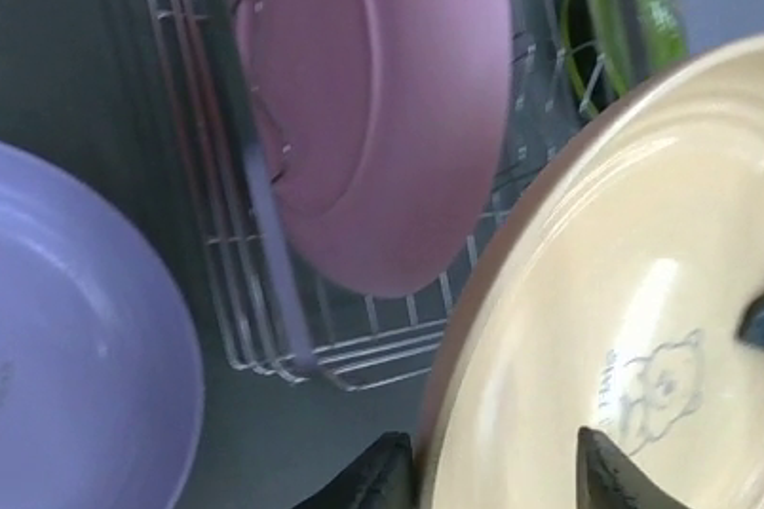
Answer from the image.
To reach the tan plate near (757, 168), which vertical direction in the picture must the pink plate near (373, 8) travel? Down
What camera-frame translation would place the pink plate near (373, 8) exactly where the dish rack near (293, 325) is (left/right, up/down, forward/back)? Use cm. Left 3.7 centimetres; down 10.9 centimetres; forward 3.7 centimetres
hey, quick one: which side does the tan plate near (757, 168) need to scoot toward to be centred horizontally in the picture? Left
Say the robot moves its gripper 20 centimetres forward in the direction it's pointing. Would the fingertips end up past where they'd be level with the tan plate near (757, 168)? Yes
